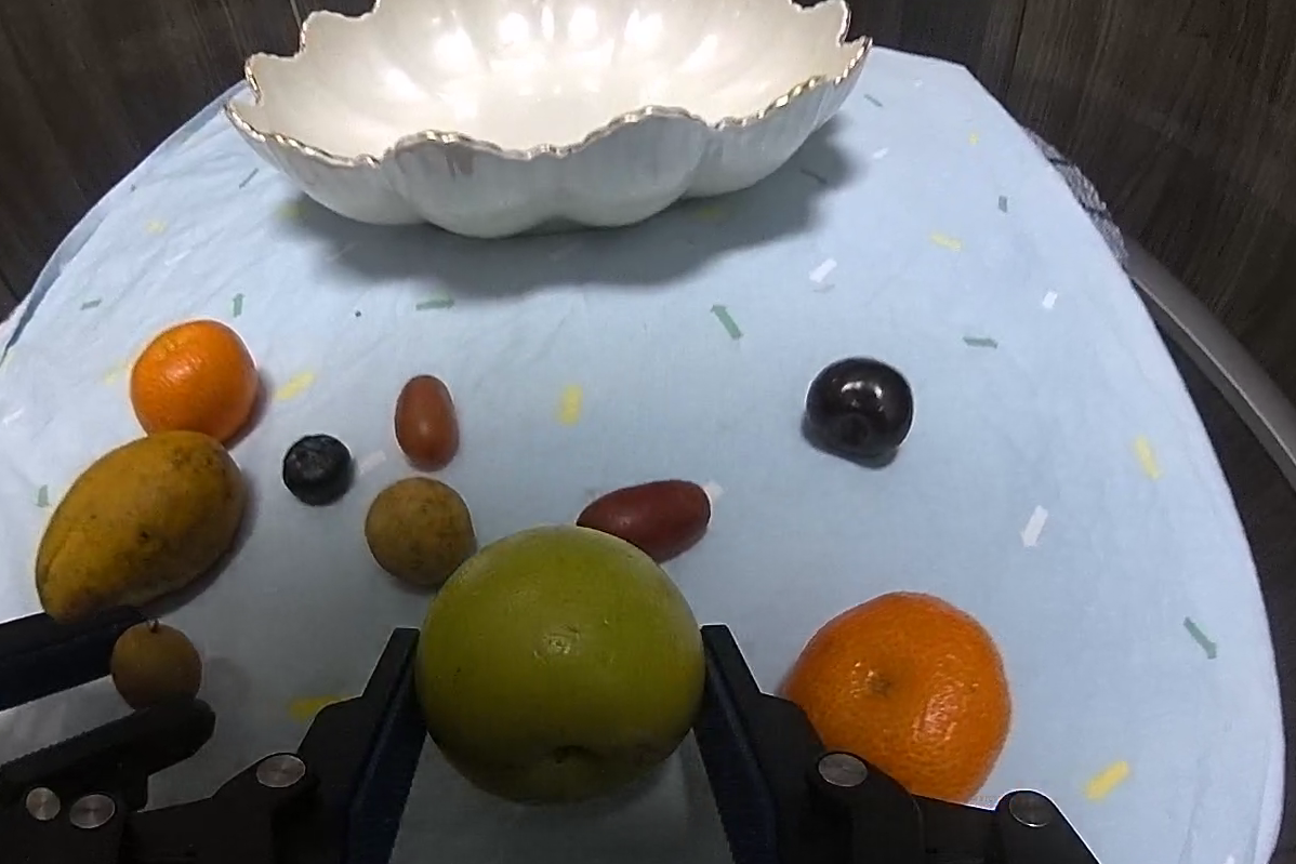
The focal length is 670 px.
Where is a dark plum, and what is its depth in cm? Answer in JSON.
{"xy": [858, 406], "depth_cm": 15.8}
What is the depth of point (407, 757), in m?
0.095
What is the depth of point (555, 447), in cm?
18.5
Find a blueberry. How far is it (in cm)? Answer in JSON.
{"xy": [317, 468], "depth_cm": 17.8}
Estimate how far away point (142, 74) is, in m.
0.436
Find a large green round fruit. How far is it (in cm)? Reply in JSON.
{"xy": [563, 676], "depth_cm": 8.9}
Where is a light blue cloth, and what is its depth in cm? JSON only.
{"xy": [766, 328], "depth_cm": 20.4}
